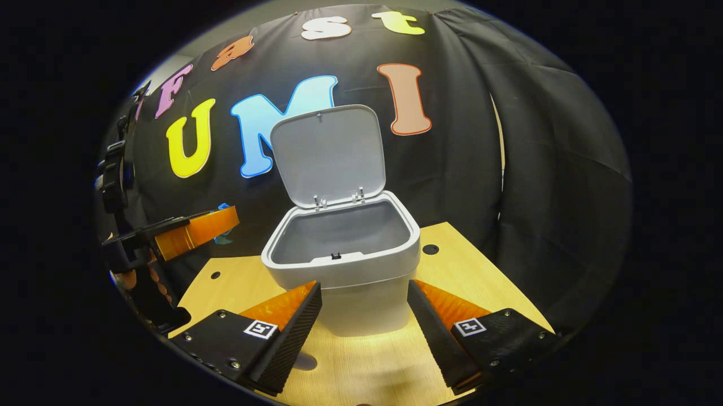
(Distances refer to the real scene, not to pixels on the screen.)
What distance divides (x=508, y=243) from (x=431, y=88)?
646 millimetres

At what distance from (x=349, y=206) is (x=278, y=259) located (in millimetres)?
161

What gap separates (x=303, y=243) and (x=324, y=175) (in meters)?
0.155

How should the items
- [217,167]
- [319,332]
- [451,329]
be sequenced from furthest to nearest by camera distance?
[217,167] > [319,332] > [451,329]

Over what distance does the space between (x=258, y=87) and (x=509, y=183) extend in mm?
856

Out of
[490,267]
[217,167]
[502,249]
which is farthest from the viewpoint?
[502,249]

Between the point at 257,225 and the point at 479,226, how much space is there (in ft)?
2.658

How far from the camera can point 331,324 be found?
241mm

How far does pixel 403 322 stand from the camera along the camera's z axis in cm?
26.1

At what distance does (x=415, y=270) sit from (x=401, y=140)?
0.427 metres

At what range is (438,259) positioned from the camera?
458mm

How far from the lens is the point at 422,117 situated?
0.461 m

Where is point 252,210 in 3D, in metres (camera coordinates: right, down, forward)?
(-0.350, 0.012, 0.496)

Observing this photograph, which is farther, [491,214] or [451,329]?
[491,214]

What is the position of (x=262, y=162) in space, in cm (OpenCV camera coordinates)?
(-28.6, -14.6, 44.0)

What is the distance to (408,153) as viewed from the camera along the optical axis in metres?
0.504

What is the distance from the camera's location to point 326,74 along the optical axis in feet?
1.214

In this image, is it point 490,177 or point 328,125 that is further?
point 490,177

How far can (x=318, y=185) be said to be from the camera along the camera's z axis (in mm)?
309

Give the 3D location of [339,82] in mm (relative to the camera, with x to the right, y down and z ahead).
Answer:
(-67, -397, 386)

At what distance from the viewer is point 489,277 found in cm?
33.5

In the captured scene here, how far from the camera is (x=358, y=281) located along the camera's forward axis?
0.180 m

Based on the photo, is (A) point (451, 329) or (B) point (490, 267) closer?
(A) point (451, 329)
